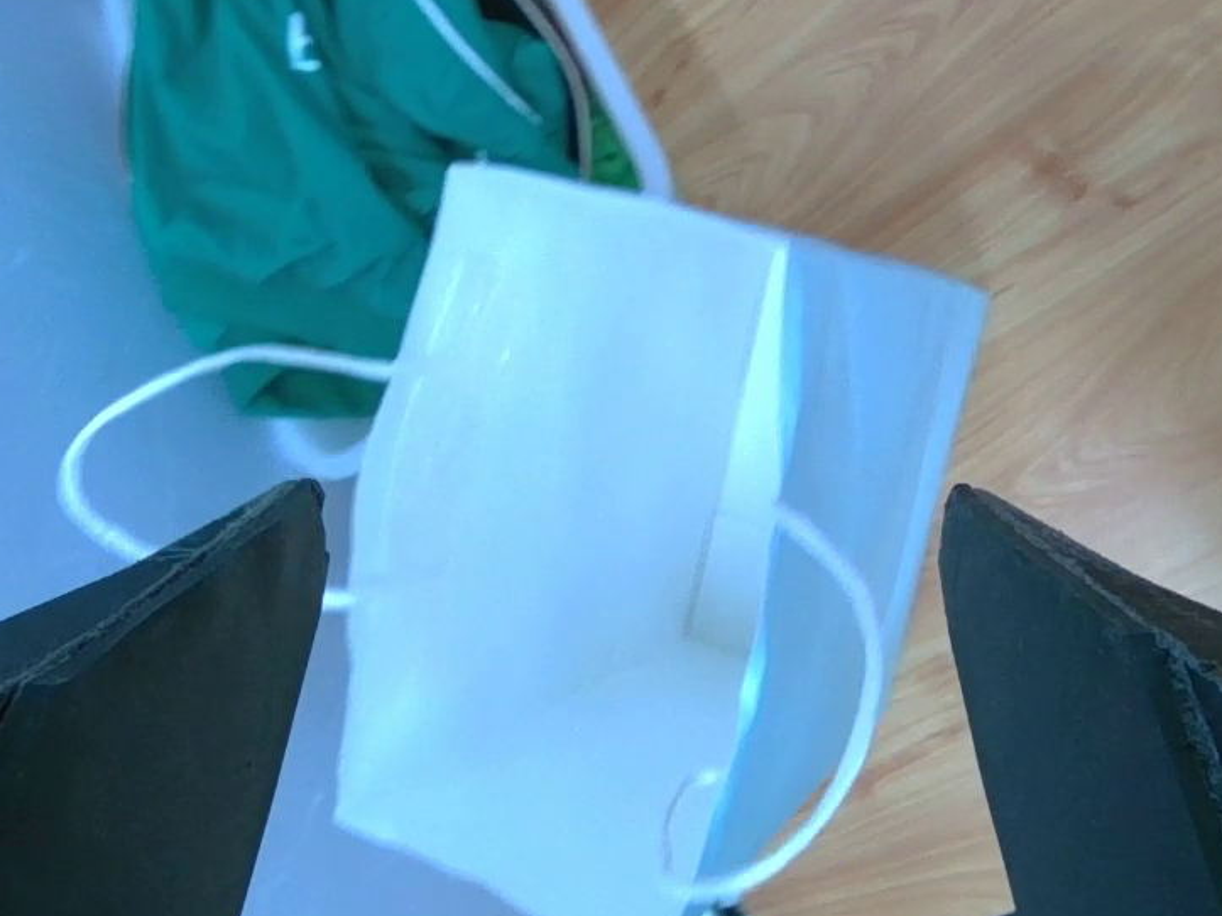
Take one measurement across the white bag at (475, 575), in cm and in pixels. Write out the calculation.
True size ~ 21.0 cm
Edge pixels: (399, 849), (585, 187)
Size in the image = sqrt((585 - 399)**2 + (849 - 187)**2) = 688 px
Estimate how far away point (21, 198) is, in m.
0.533
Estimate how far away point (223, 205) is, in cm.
51.8
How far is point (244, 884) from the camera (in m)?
0.117
